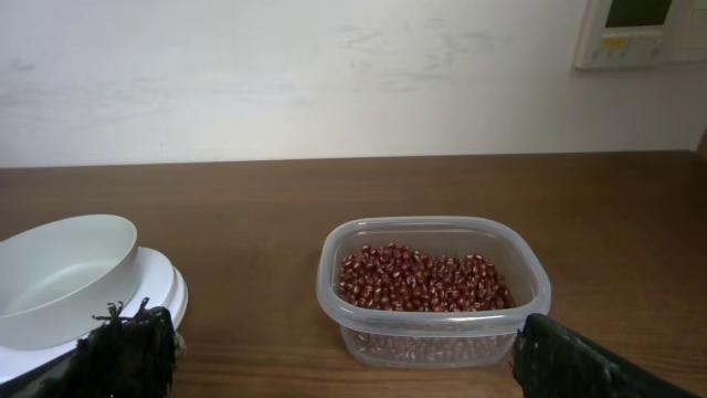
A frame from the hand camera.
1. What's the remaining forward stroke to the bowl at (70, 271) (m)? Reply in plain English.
Looks like 0.188 m.
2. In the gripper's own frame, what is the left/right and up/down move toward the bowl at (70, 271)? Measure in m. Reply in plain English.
You'd move 0.252 m to the left and 0.120 m down.
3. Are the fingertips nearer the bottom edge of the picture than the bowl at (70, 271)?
Yes.
